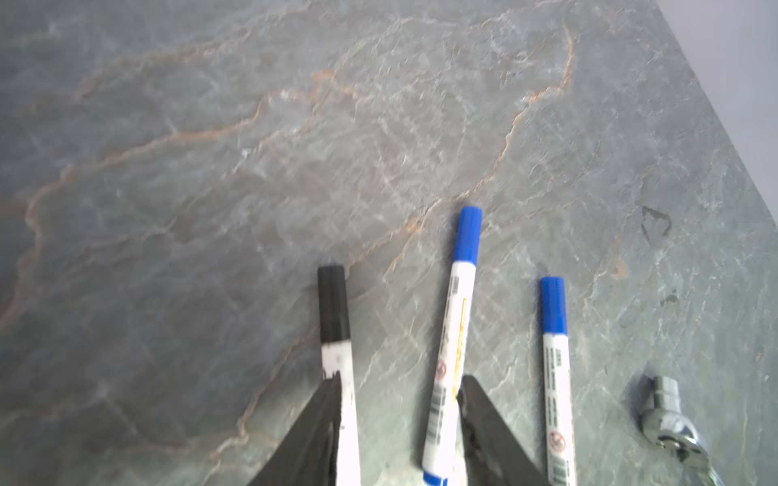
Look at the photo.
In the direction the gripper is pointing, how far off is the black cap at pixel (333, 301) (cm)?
4.3
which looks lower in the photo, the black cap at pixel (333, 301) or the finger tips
the finger tips
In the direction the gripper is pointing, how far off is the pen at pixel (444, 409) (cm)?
2.4
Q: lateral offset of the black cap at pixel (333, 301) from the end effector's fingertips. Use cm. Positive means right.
-2.7
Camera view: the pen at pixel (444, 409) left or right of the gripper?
right
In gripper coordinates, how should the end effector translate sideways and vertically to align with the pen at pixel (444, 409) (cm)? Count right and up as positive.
(2.6, -4.3)
